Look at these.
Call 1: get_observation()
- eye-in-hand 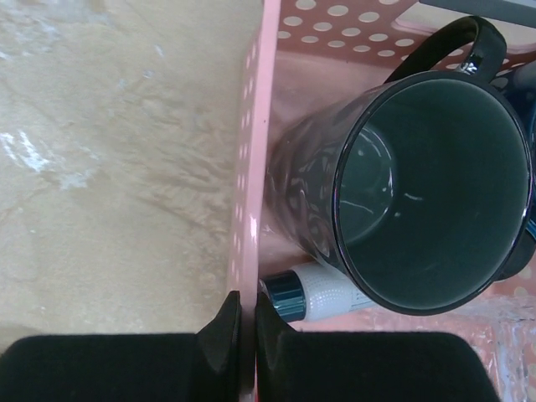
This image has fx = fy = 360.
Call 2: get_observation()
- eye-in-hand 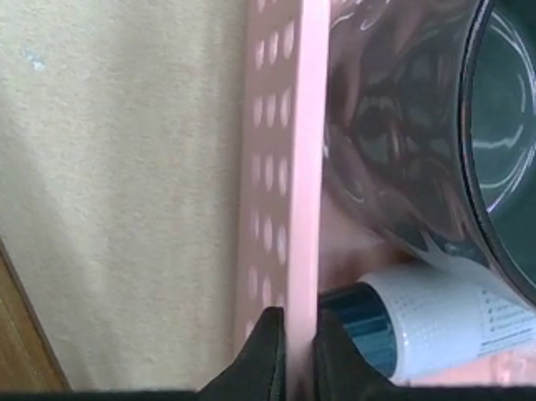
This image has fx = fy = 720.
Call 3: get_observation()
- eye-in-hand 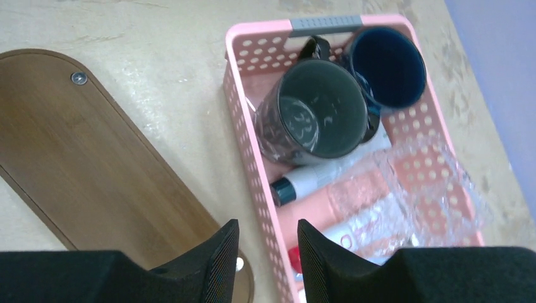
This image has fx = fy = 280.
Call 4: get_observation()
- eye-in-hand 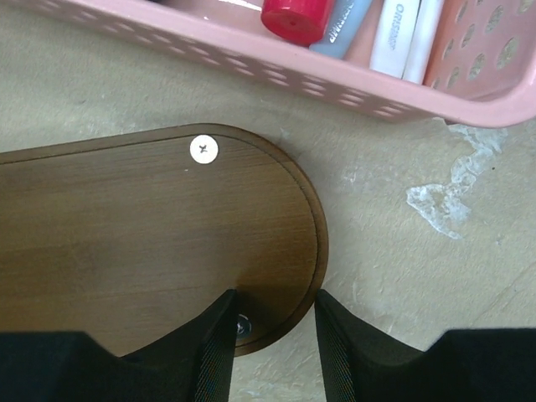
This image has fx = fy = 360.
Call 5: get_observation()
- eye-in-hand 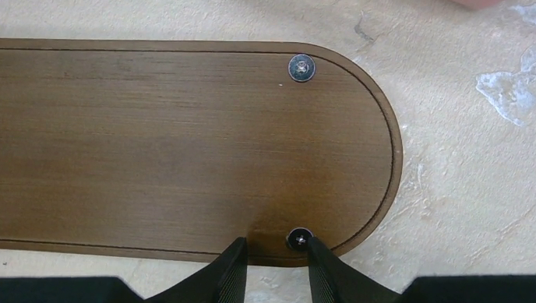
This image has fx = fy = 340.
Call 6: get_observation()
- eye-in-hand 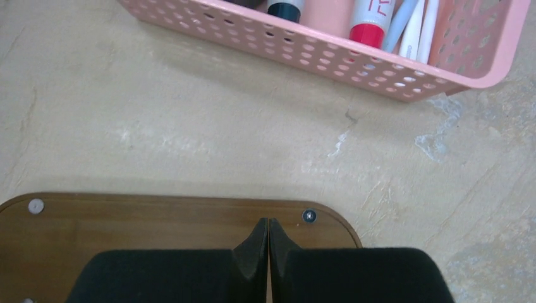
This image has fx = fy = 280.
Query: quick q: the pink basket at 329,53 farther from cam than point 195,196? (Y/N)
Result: N
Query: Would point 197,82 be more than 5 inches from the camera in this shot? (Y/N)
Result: Y
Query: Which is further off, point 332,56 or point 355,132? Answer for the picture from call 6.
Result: point 355,132
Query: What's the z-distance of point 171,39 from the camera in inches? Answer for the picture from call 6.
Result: 9.8 inches
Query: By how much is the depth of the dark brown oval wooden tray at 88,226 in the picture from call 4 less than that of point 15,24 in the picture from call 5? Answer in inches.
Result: 1.3 inches
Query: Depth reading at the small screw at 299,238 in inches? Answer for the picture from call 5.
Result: 6.9 inches
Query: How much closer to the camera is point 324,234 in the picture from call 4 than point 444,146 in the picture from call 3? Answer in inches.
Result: 5.3 inches
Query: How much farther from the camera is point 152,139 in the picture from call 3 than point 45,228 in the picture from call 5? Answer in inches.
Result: 3.3 inches
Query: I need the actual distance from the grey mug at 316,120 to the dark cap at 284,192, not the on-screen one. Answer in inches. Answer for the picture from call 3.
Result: 3.4 inches
